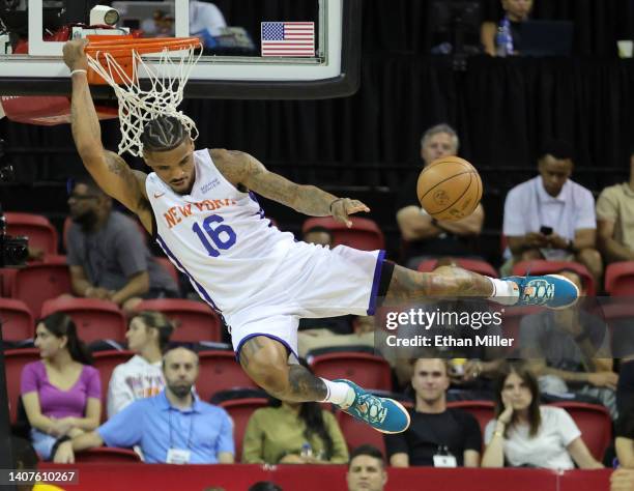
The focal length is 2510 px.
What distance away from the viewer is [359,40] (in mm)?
10911

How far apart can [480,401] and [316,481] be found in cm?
205

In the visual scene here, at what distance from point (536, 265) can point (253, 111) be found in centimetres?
319

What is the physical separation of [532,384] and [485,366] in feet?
4.31

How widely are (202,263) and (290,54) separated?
1.00 metres

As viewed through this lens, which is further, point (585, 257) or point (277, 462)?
point (585, 257)

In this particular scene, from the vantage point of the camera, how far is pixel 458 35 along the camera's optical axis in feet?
61.1

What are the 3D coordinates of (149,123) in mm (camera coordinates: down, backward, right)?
(-516, -10621, -709)

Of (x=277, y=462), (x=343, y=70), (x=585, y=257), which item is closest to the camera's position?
(x=343, y=70)

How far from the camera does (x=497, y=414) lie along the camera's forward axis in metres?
14.5

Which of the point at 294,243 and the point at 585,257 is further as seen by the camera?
the point at 585,257

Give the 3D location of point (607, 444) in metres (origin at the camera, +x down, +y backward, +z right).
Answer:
(1.20, -15.09, 1.75)

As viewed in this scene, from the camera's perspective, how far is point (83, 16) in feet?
37.7

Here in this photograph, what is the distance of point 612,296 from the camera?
52.7ft

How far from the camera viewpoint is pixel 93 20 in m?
11.2

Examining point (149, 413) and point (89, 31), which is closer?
point (89, 31)

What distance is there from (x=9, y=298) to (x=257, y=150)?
267cm

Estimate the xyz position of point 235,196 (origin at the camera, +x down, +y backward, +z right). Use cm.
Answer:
(-21, -1095, -36)

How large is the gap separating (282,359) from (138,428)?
3813 millimetres

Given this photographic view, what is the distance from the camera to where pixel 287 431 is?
47.3 ft

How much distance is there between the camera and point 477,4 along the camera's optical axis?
61.7 ft

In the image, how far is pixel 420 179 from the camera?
11020 mm

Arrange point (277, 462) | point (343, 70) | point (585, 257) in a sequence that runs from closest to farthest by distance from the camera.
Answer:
1. point (343, 70)
2. point (277, 462)
3. point (585, 257)
